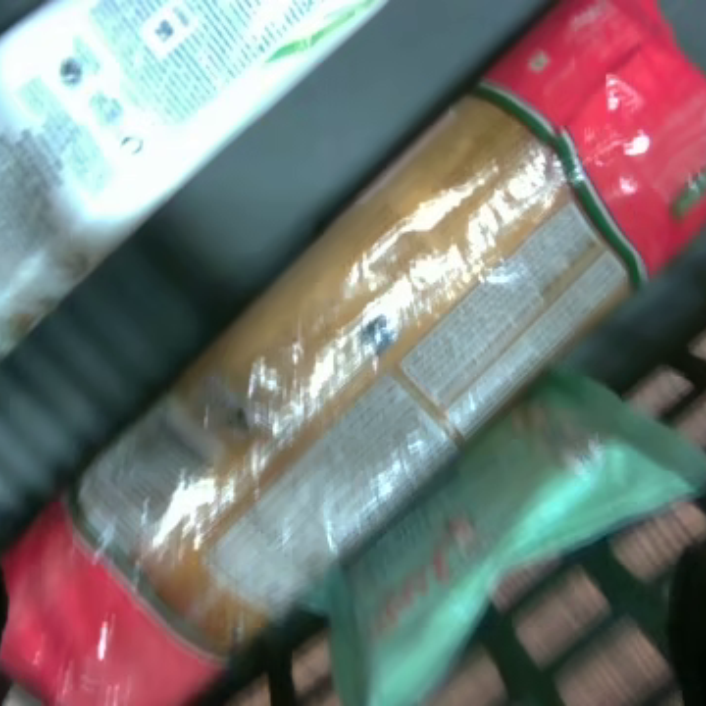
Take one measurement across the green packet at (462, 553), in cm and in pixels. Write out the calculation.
Actual size: about 12.2 cm
Edge pixels: (331, 654), (645, 415)
Apparent size = sqrt((645 - 331)^2 + (654 - 415)^2) = 395 px
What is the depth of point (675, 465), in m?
0.171
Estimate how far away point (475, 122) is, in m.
0.195
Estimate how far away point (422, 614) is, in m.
0.182
